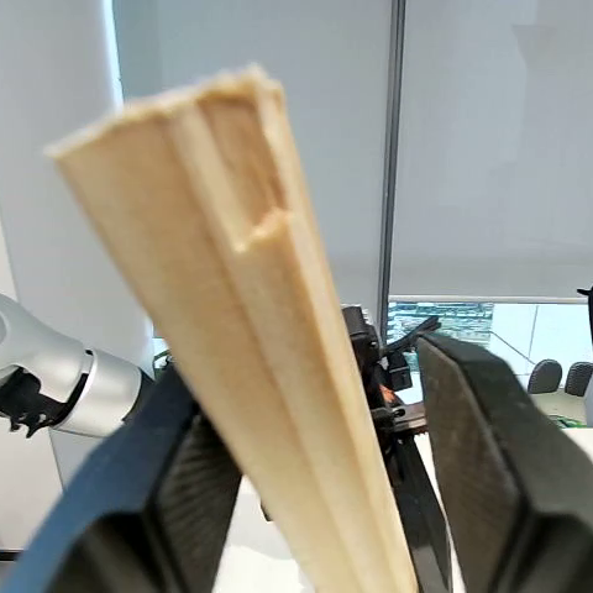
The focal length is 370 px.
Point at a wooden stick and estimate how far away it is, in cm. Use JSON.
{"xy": [225, 293], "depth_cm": 5.5}
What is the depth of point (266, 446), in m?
0.07
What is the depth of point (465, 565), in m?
0.07
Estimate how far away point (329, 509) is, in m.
0.08
